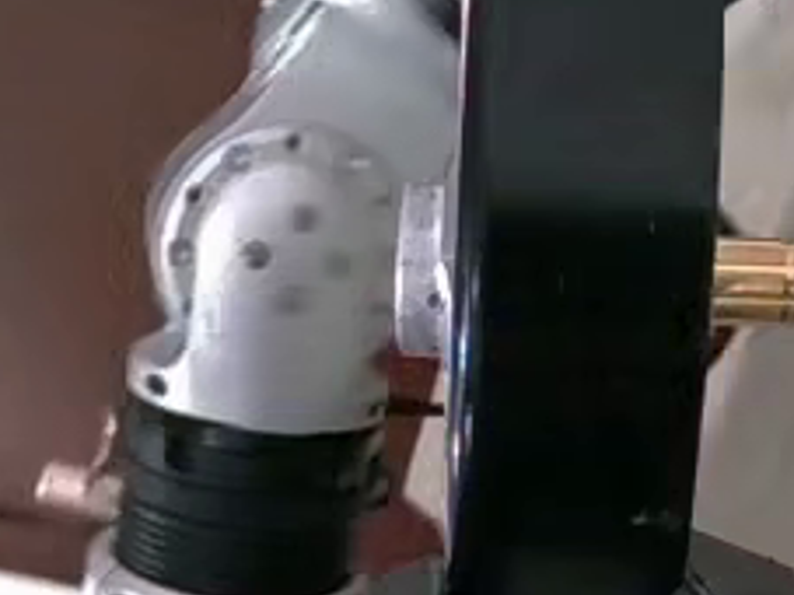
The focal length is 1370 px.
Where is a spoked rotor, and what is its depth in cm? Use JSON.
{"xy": [589, 152], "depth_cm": 8.3}
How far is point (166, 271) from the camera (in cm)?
29.2
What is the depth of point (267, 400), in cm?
29.4
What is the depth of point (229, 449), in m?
0.298
